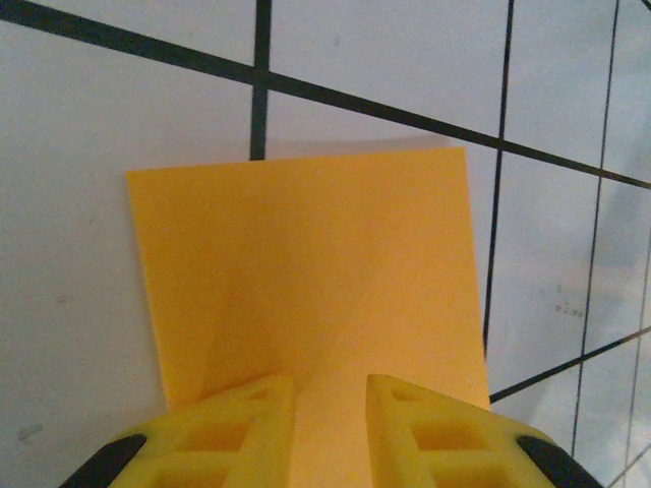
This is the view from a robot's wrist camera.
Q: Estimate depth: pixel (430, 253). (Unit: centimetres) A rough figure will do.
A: Around 12 cm.
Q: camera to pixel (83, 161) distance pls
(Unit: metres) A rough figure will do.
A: About 0.07 m from the camera.
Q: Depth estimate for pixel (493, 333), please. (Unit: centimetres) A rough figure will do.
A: Its depth is about 16 cm.
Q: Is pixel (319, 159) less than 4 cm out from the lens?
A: No
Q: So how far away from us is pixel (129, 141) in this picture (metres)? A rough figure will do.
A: Looks like 0.07 m.
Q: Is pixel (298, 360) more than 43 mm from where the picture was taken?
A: Yes
